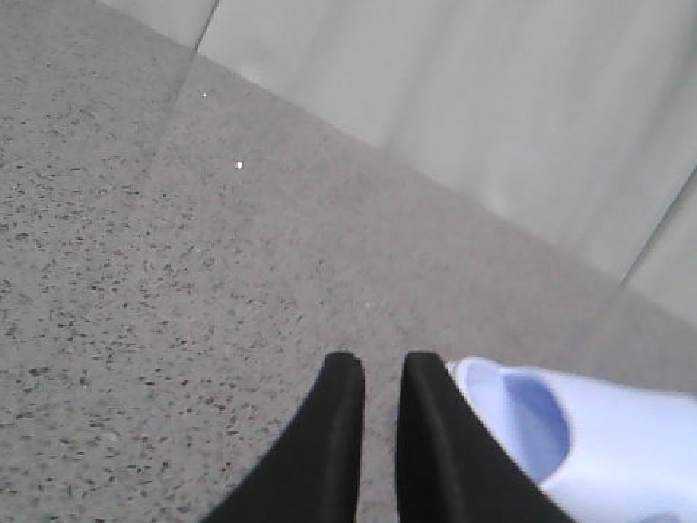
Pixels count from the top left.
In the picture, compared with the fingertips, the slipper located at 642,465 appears lower.
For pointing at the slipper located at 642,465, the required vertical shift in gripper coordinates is down.
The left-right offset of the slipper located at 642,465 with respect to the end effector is 100 millimetres to the right.
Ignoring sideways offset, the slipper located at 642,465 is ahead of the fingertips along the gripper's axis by 126 millimetres.
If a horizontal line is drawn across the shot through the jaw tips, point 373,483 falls below it.
